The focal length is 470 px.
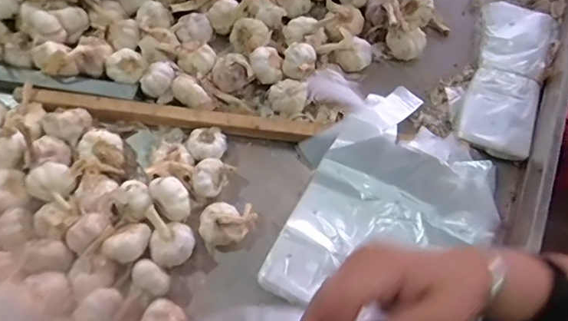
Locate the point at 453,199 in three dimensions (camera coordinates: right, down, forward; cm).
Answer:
(21.2, 4.8, 57.9)

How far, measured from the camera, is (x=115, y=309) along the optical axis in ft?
1.68

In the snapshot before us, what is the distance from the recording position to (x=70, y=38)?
0.68m

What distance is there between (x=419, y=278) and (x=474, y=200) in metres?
0.34

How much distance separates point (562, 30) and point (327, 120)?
351 millimetres

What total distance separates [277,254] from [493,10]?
1.547ft

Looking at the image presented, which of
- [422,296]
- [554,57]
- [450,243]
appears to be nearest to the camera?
[422,296]

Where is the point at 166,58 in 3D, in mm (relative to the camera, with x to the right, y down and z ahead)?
(-164, -143, 670)

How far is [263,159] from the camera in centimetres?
62.8

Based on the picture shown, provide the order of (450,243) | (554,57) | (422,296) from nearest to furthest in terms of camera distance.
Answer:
(422,296) < (450,243) < (554,57)

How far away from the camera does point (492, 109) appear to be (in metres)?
0.62

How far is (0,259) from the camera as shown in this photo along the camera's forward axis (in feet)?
1.77

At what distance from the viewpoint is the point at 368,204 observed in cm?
59.5

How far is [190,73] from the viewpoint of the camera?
0.66m

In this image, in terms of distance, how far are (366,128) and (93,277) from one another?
0.36m

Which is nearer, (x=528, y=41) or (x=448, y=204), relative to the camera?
(x=448, y=204)

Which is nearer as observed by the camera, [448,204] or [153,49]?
[448,204]

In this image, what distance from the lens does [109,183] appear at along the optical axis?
0.60 m

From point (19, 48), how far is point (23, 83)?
0.06 metres

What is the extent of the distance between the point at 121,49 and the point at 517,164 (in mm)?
563

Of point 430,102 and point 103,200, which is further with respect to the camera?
point 430,102

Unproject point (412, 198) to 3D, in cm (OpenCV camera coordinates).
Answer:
(16.4, 4.8, 59.1)

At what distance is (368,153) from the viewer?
1.932 feet
